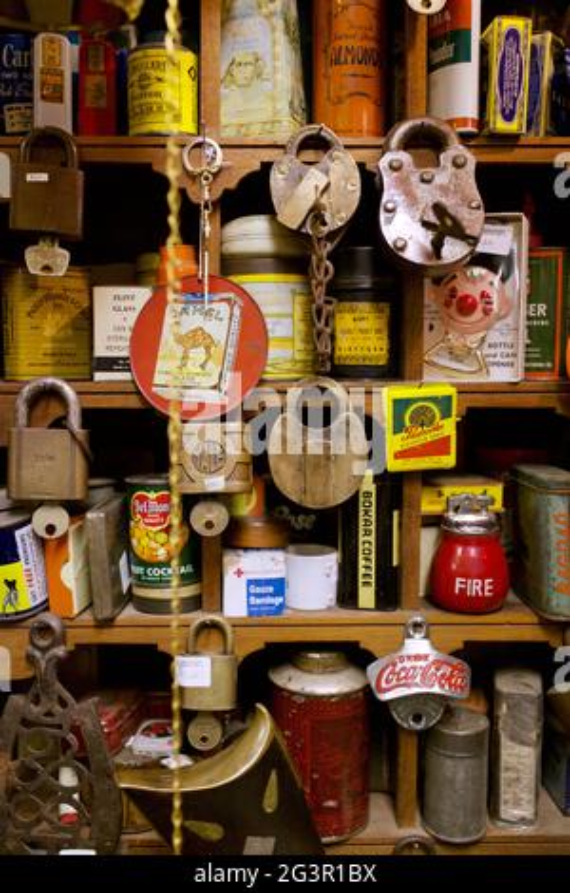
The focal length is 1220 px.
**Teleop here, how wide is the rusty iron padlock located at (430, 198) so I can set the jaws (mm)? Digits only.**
74

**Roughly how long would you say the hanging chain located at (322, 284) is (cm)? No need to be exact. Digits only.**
13

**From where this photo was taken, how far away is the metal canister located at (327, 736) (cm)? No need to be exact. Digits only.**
99

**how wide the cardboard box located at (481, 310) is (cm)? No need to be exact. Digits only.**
9

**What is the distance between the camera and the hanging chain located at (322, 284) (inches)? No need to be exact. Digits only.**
36

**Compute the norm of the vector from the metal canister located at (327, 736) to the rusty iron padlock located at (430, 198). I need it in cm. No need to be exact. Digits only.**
43

